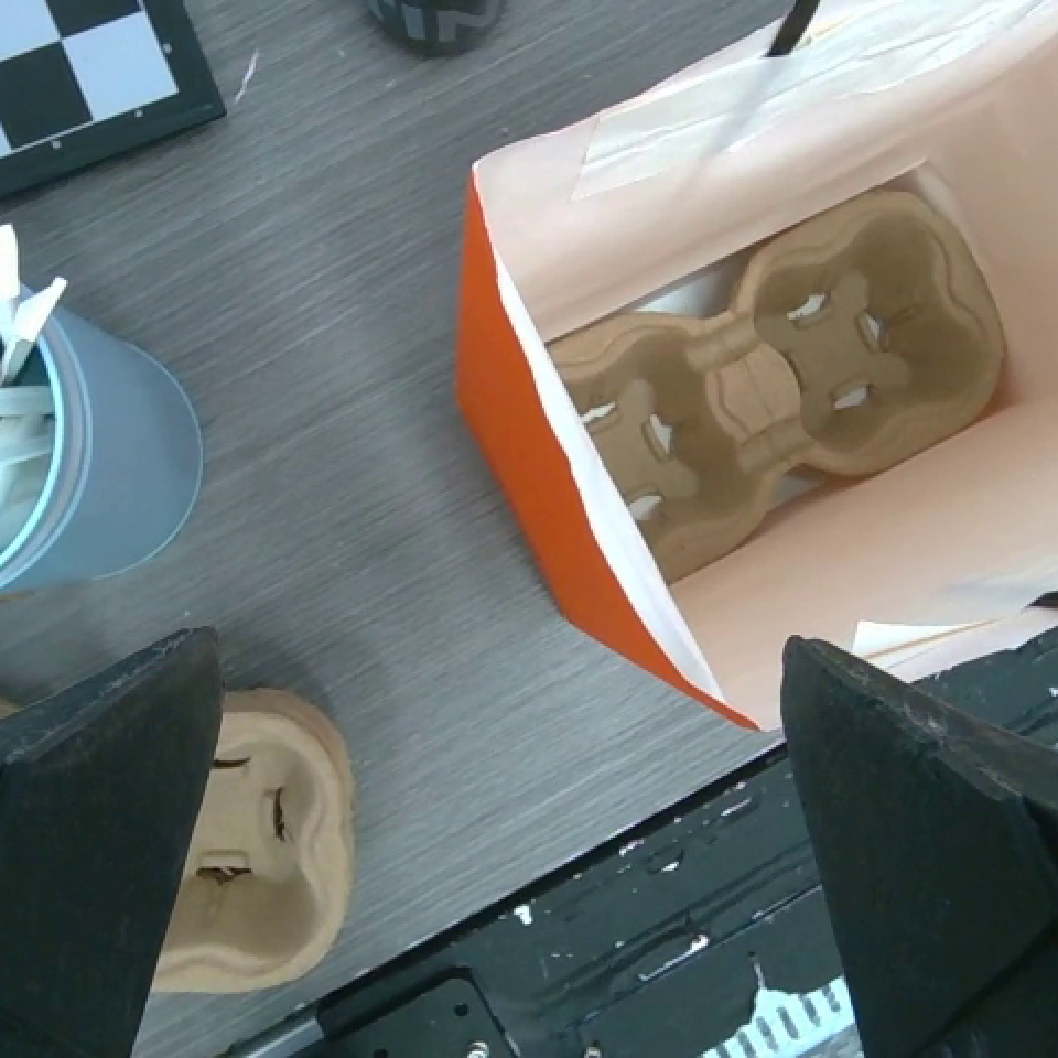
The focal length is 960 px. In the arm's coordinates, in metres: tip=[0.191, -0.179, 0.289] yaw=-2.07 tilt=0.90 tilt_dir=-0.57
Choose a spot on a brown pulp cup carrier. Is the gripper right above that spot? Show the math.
Brown pulp cup carrier: at (843, 369)
Where the gripper would land: (447, 590)
Gap right in the image ≈ 0.179 m
Gap up in the image ≈ 0.101 m
Image right, in the arm's axes = (cos(yaw), sin(yaw)) = (cos(-2.07), sin(-2.07)) = (-0.479, -0.878)
Image up, in the arm's axes = (-sin(yaw), cos(yaw)) = (0.878, -0.479)
Move = gap right × image right + gap up × image up = 0.179 × (-0.479, -0.878) + 0.101 × (0.878, -0.479) = (0.003, -0.206) m
Target = tip + move = (0.191, -0.179) + (0.003, -0.206) = (0.194, -0.385) m
Length of the move = √(0.003² + (-0.206)²) = 0.206 m
Lined up (within 0.02 m)? 0.206 ≥ 0.02, so no
